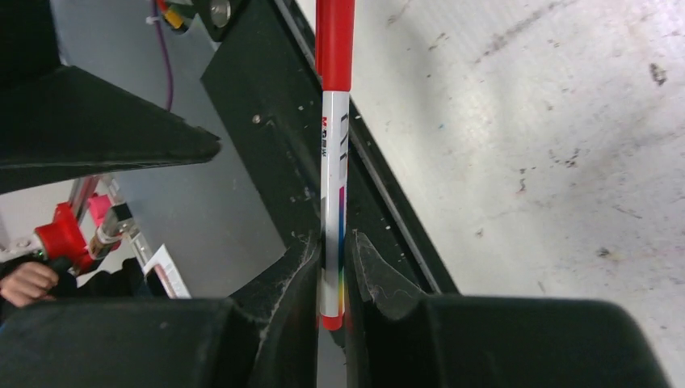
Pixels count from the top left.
1. Is the separation between the surface at (166, 259) and the camera under 800 mm?
Yes.
2. Camera distance of the surface at (333, 207)? (Unit: millimeters) Use a full sentence.
Seen from the camera, the surface at (333, 207) lies at a depth of 137 mm.
3. Of the surface at (434, 114) and the surface at (208, 244), which lies nearer to the camera? Use a full sentence.
Of the surface at (434, 114) and the surface at (208, 244), the lower depth value goes to the surface at (434, 114).
4. Is the surface at (559, 167) less than 87 mm out from the lens?
No.
5. Depth reading at the surface at (383, 138)? (Unit: millimeters) Use a full sentence.
From the lens, the surface at (383, 138) is about 268 mm away.
6. what depth is the surface at (643, 225) at
(Unit: millimeters) Use a full sentence.
The depth of the surface at (643, 225) is 183 mm.
